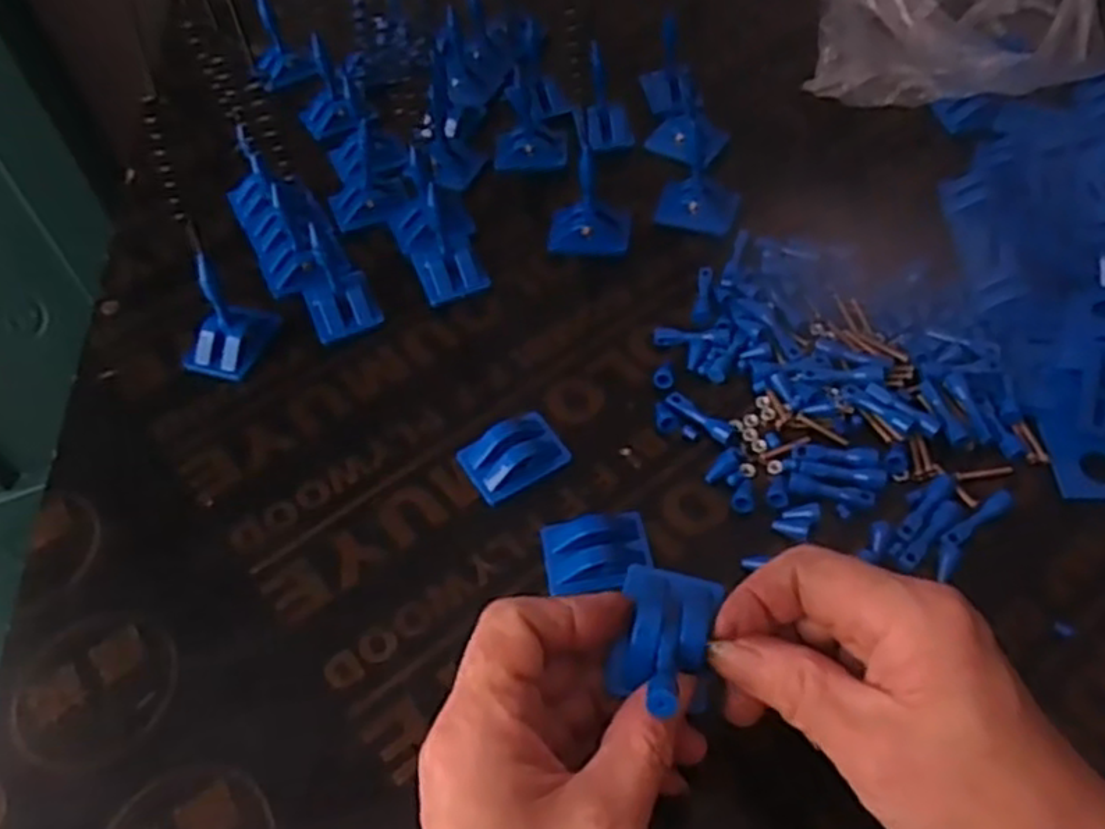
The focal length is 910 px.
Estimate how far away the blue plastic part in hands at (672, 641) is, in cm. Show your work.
Edge pixels: (688, 575), (652, 715)
Real span: about 4.6 cm
Span in the image = sqrt((688 - 652)^2 + (715 - 575)^2) = 145 px
Distance from the camera = focal length * real span / span in the image = 910 * 4.6 / 145 = 28.9 cm
